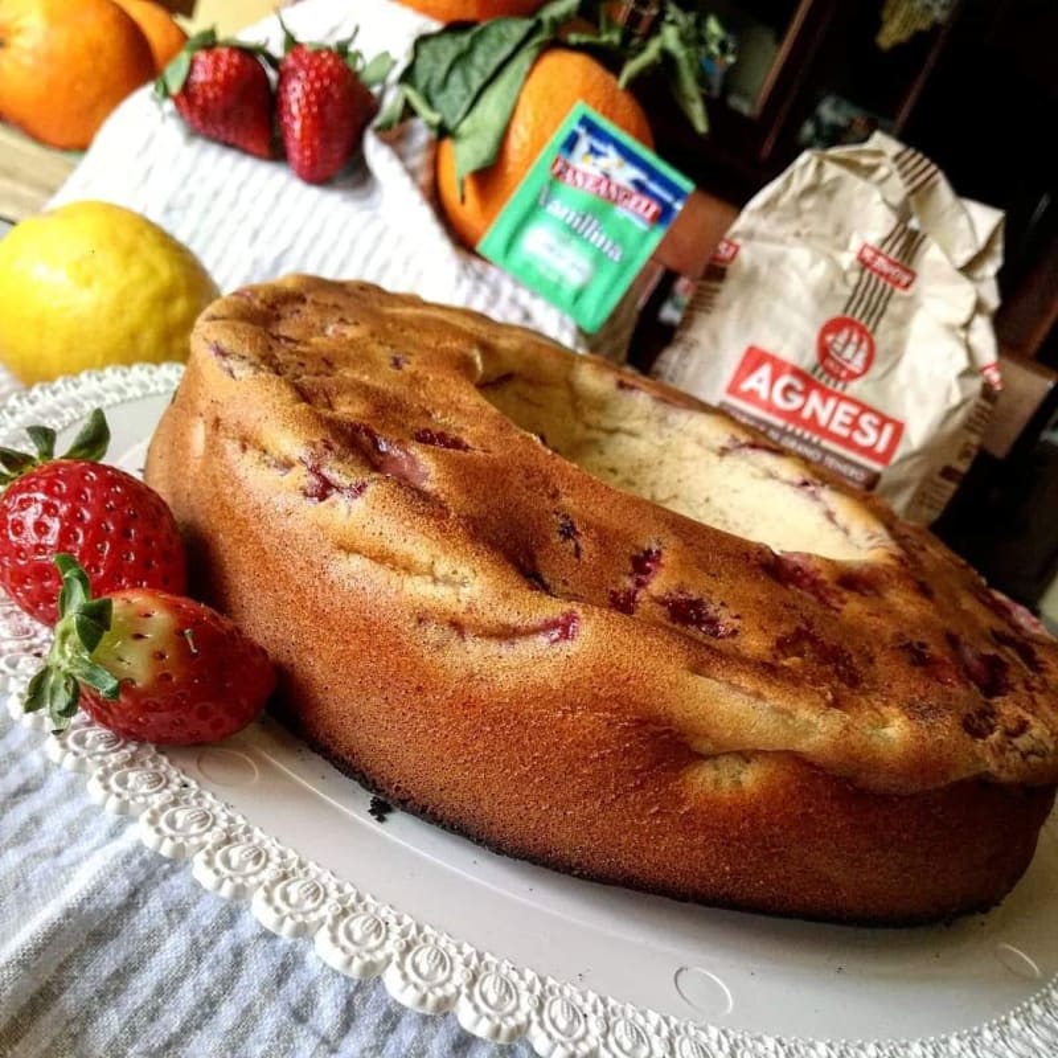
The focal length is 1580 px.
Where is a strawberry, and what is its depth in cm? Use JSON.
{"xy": [150, 665], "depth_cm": 32.1}
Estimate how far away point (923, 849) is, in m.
0.357
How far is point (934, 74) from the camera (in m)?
0.705
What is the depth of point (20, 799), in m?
0.349
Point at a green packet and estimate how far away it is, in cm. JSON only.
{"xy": [586, 217], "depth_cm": 52.9}
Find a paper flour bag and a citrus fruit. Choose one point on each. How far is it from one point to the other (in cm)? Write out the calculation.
Paper flour bag: at (853, 322), depth ≈ 57.0 cm
Citrus fruit: at (532, 135), depth ≈ 52.9 cm
Difference across the image ≈ 12.9 cm
Depth difference = 57.0 − 52.9 = 4.1 cm
Distance = √(difference across the image² + depth difference²) = √(12.9² + 4.1²) = 13.5 cm
